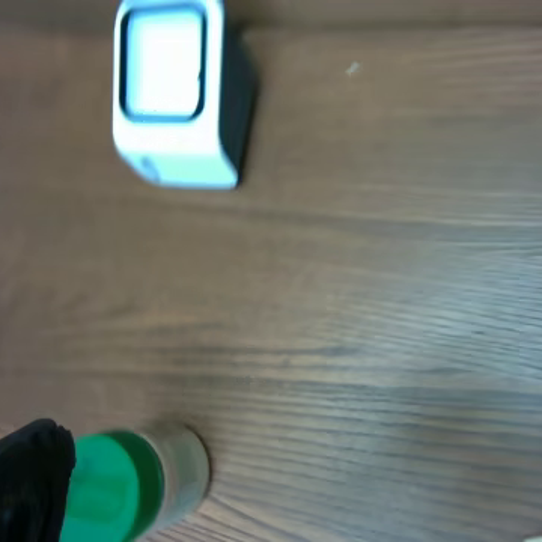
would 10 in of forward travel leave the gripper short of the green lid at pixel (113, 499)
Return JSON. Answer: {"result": false}
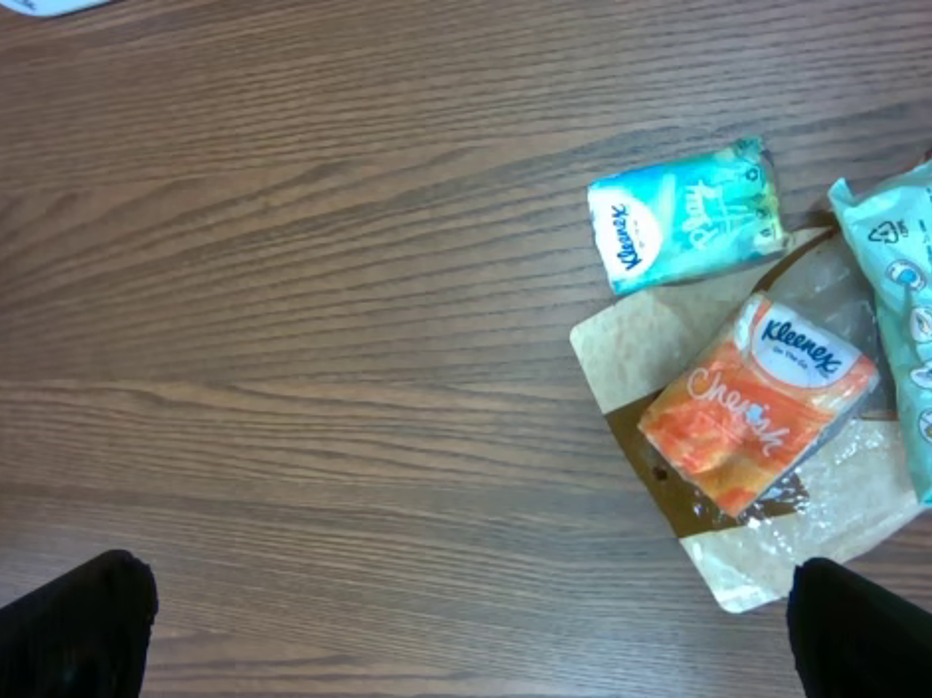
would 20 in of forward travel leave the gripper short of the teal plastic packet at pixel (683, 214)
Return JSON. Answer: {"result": false}
